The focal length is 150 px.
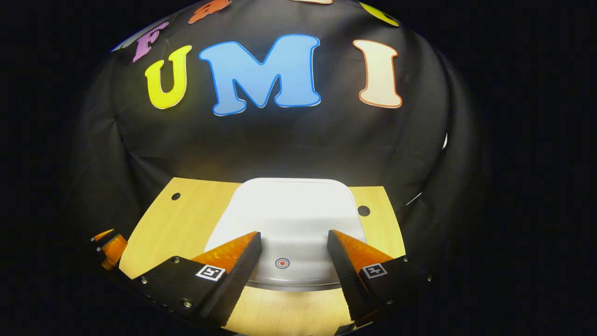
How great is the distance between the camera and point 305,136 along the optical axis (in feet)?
1.602

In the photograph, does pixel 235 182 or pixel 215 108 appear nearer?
pixel 215 108

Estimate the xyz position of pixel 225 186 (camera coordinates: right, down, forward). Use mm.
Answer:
(-318, 74, 620)

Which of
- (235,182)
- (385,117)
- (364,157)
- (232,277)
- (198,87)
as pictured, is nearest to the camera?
(232,277)

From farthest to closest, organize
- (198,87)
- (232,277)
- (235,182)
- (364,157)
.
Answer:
(235,182)
(364,157)
(198,87)
(232,277)

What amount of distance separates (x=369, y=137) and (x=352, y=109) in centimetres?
13.7

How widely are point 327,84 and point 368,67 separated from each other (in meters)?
0.158

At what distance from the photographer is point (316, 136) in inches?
19.24

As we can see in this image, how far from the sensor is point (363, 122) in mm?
447

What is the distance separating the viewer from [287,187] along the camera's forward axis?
0.246 m

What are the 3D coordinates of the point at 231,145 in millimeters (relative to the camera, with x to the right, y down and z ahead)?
(-235, -108, 497)

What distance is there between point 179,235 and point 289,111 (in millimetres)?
658

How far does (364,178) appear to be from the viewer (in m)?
0.608

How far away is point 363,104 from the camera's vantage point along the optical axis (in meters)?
0.406

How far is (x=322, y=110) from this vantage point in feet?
1.402

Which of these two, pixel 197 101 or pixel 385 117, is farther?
pixel 385 117

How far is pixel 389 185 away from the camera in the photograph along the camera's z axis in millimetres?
618

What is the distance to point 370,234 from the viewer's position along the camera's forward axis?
1.418 ft

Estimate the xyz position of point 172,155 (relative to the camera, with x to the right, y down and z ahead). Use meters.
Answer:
(-0.569, -0.087, 0.512)

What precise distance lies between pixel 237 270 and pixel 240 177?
57.5 centimetres

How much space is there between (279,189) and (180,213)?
21.85 inches

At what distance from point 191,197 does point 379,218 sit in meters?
0.802

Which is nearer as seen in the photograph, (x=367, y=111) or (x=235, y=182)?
(x=367, y=111)
